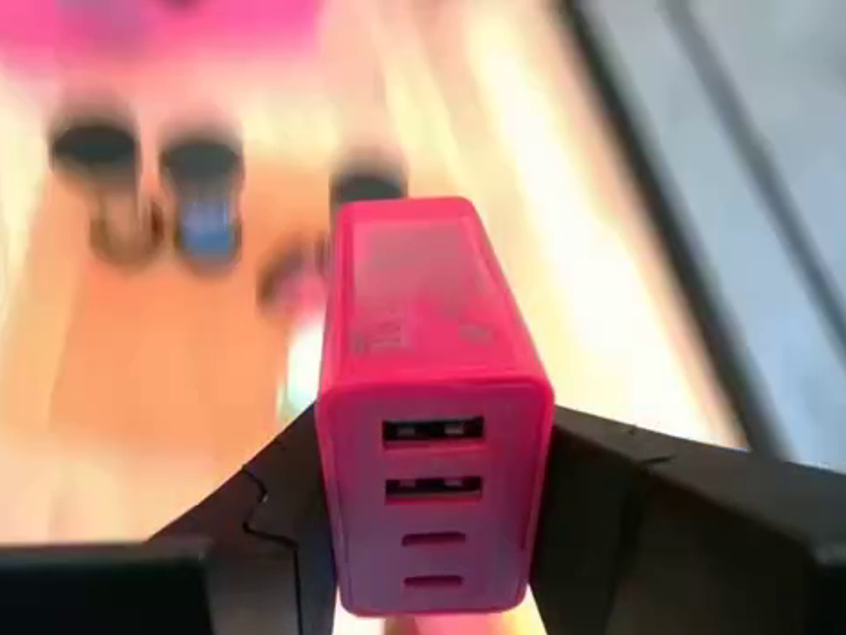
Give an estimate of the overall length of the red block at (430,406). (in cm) approximately 7.0 cm
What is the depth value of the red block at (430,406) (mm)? approximately 70 mm
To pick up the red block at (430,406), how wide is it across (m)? approximately 0.029 m
